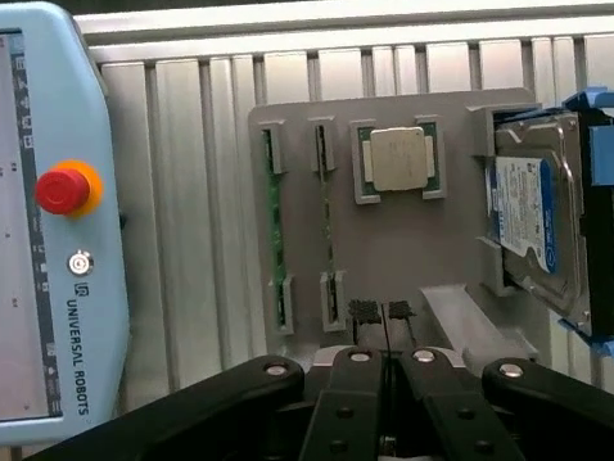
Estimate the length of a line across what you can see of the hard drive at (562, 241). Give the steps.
Actual span ≈ 10.2 cm
Edges: (562, 109), (562, 316)
Span in the image = 316 - 109 = 207 px
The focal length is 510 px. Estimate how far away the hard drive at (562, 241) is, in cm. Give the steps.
Distance from the camera = focal length × actual span / span in the image = 510 × 10.2 / 207 = 25.1 cm
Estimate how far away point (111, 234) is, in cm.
33.5
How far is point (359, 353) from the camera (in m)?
0.11
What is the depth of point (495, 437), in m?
0.08
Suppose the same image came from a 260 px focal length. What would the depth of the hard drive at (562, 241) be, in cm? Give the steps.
Distance from the camera = focal length × actual span / span in the image = 260 × 10.2 / 207 = 12.8 cm
